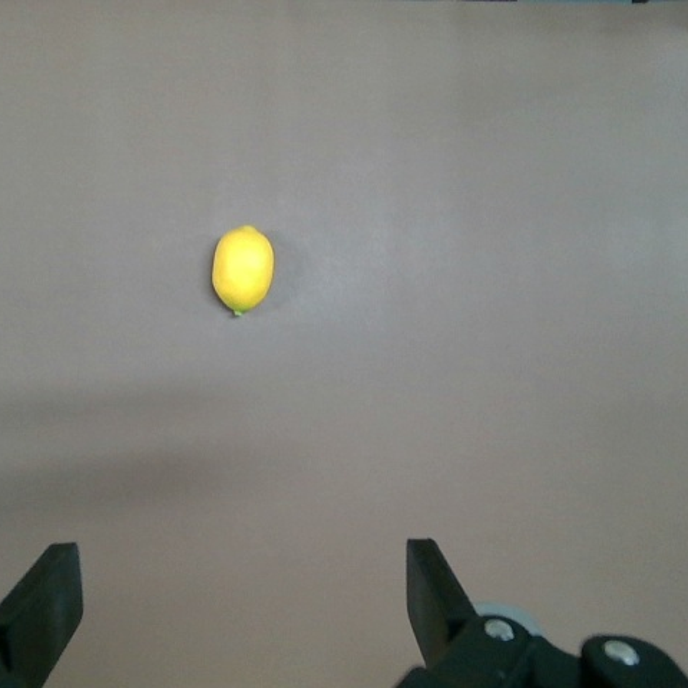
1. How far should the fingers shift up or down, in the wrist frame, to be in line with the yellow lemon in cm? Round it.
10 centimeters up
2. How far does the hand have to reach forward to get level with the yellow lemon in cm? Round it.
40 centimeters
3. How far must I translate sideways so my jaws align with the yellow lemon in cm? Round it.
2 centimeters left
